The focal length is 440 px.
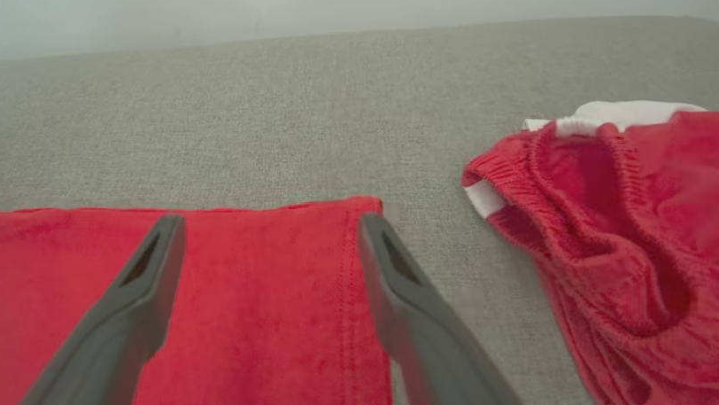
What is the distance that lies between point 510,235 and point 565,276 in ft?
0.10

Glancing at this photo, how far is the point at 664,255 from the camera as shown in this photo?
17.3 centimetres

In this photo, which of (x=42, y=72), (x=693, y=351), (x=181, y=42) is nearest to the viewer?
(x=693, y=351)

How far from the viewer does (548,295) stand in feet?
0.68

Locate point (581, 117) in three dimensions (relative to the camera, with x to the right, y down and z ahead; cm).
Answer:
(9.9, -3.9, 21.2)

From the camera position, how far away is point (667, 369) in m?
0.17

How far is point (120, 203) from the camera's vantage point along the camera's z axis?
0.764 feet

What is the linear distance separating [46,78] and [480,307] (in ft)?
1.22

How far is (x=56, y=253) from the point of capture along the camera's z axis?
0.21 meters

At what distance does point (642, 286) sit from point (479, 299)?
0.06 metres

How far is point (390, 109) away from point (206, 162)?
123 mm

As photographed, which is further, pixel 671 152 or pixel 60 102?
pixel 60 102

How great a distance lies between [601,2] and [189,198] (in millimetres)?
507

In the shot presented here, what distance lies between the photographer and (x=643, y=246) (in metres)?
0.18

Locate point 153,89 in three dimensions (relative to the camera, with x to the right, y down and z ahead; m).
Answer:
(-0.157, -0.086, 0.310)

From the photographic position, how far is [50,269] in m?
0.20

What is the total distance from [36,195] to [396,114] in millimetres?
230

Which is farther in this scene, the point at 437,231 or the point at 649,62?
the point at 649,62

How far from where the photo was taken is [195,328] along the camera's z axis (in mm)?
190

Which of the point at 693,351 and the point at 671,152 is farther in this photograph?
the point at 671,152

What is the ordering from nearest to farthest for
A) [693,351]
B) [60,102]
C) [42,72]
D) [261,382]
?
1. [693,351]
2. [261,382]
3. [60,102]
4. [42,72]

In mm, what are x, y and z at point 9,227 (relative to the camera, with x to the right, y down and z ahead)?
(-190, 15, 208)

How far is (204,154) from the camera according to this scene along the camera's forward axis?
260 millimetres
